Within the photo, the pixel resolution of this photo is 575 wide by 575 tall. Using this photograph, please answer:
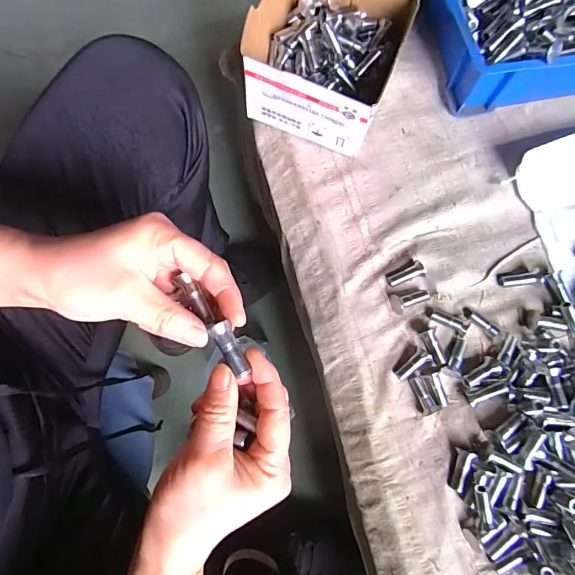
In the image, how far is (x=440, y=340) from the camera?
38.5 centimetres

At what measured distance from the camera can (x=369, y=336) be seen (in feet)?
1.26

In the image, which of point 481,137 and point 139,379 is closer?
point 481,137

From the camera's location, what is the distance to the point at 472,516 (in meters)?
0.35

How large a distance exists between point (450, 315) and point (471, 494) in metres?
0.16

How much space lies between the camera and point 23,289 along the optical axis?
0.735 feet

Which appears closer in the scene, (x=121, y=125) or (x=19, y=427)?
(x=19, y=427)

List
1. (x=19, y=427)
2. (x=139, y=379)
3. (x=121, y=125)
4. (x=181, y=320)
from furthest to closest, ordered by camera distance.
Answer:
(x=139, y=379)
(x=121, y=125)
(x=19, y=427)
(x=181, y=320)

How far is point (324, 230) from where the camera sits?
40.7 centimetres

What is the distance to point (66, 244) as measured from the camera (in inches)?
8.78

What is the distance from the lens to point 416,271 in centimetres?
39.4

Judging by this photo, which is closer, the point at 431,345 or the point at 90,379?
the point at 431,345

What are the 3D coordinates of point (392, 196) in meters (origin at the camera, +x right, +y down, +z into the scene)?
(0.110, -0.096, 0.422)

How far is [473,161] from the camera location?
433mm

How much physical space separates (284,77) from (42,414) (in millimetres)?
361

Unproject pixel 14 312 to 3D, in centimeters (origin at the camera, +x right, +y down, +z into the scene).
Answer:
(-25.3, 2.3, 37.2)

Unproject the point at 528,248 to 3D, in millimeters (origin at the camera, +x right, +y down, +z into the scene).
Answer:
(248, -40, 413)

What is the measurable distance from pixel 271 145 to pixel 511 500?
0.41 meters

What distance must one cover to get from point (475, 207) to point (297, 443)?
0.46 meters

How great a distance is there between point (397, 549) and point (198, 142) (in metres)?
0.41

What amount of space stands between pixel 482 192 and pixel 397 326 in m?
0.17

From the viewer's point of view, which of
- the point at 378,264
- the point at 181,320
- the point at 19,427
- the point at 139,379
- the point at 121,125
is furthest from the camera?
the point at 139,379

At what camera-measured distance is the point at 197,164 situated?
40.6 centimetres
